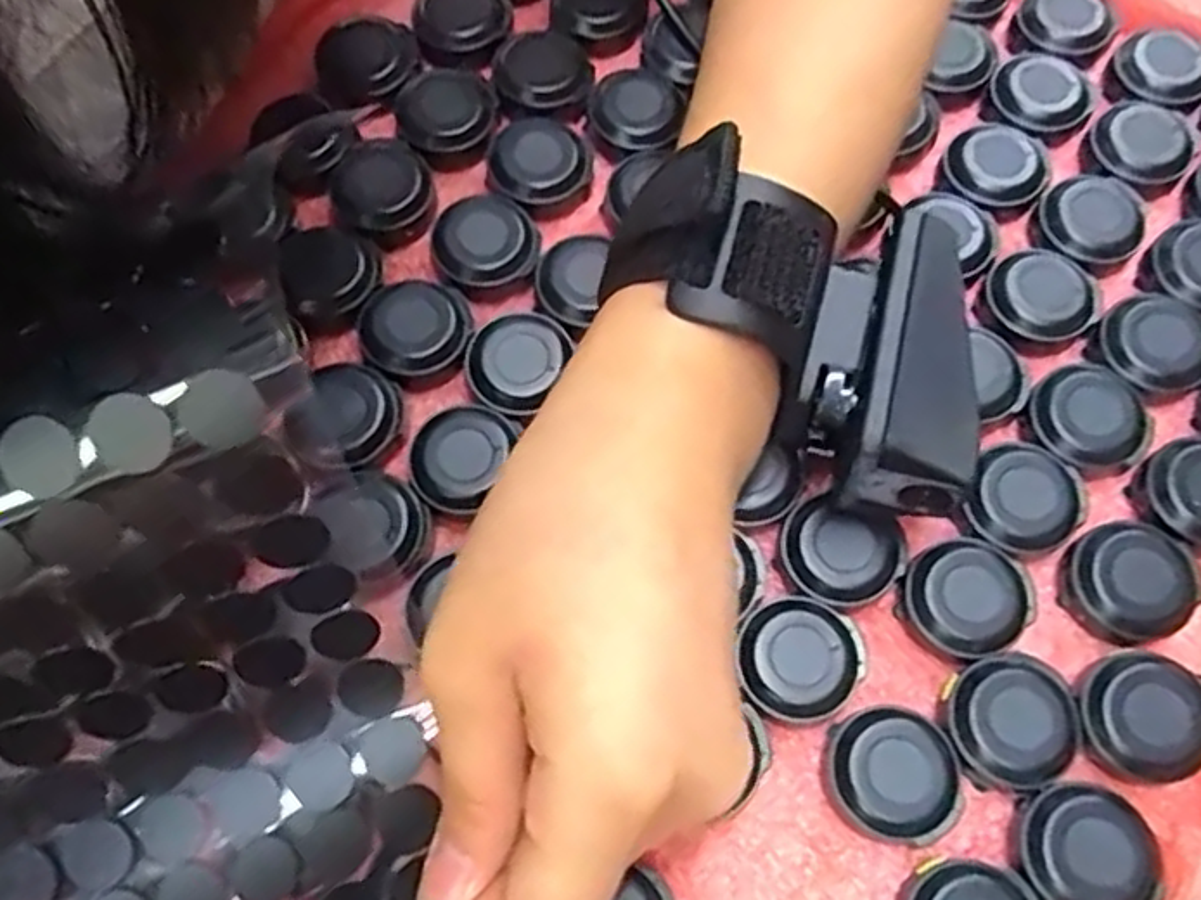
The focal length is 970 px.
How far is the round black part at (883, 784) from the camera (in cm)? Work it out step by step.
Endpoints: (822, 775), (960, 775)
Real span ≈ 3.2 cm
Span in pixels = 960 - 822 = 138 px
Depth = focal length × real span / span in pixels = 970 × 3.2 / 138 = 22.5 cm
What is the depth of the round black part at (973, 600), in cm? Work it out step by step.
Endpoints: (896, 601), (1035, 601)
Real span ≈ 3.4 cm
Span in pixels = 1035 - 896 = 139 px
Depth = focal length × real span / span in pixels = 970 × 3.4 / 139 = 23.7 cm
